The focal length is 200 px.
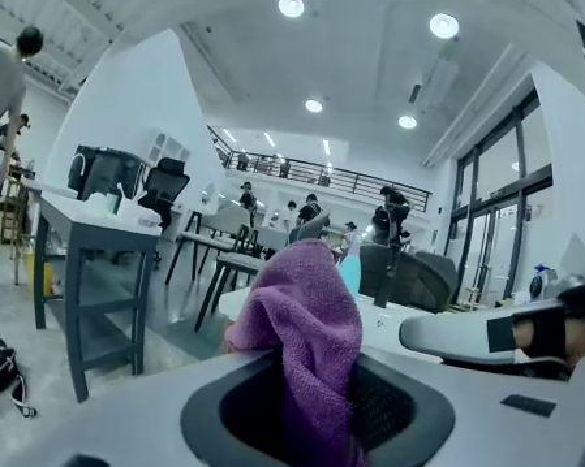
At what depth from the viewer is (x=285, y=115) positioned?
21.608 ft

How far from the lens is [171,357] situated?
0.717m

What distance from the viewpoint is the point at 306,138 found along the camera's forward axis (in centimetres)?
678.6

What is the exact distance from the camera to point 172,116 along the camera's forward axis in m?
3.115

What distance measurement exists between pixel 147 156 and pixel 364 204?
18.263 feet

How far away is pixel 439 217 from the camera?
4.605 meters

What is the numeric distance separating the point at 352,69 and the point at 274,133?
3.608 meters

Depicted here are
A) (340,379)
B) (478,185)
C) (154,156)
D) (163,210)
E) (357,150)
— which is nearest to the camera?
(340,379)

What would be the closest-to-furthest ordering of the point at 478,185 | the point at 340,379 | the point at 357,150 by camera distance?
the point at 340,379 → the point at 478,185 → the point at 357,150

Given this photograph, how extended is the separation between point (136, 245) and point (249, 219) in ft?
3.551

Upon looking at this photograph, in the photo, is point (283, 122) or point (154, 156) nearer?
point (154, 156)

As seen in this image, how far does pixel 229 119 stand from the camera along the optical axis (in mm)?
7230

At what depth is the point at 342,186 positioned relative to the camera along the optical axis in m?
6.314

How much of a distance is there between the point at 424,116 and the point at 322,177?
3.688 m

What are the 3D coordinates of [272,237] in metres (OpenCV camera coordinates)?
(-0.331, 0.064, 3.320)

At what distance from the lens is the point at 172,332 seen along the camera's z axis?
0.840 m

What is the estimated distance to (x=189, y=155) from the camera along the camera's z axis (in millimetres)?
3835

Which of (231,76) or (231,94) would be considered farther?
(231,94)

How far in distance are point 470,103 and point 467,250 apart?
10.849 feet

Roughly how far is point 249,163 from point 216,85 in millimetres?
3129

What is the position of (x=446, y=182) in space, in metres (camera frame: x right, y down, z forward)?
(4.367, -1.551, 4.625)

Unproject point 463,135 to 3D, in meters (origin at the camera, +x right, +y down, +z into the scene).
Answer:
(4.313, -2.647, 3.752)
